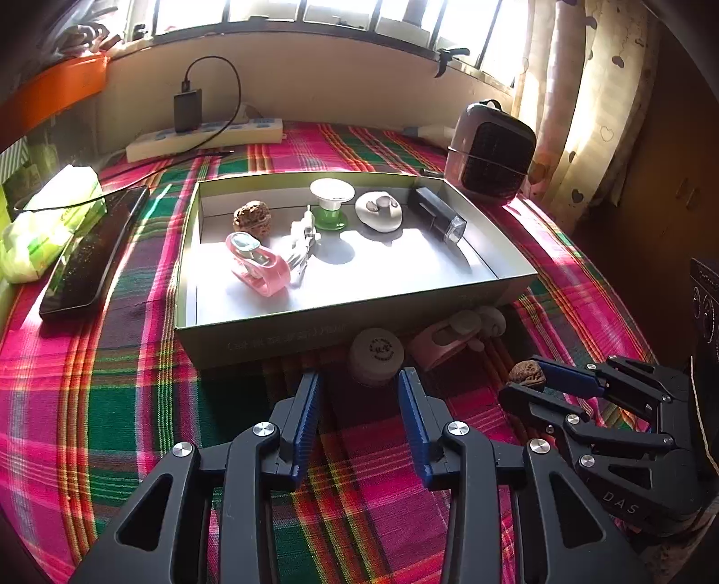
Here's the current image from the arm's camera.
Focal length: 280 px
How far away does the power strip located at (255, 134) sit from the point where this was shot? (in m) 0.324 metres.
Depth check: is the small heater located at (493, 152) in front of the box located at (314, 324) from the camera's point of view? Nope.
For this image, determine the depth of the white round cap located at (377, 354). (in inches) 5.3 inches.
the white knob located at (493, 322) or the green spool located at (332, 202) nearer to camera The white knob.
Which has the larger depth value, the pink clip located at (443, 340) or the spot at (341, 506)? The pink clip located at (443, 340).
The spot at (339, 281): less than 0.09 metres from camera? Nope.
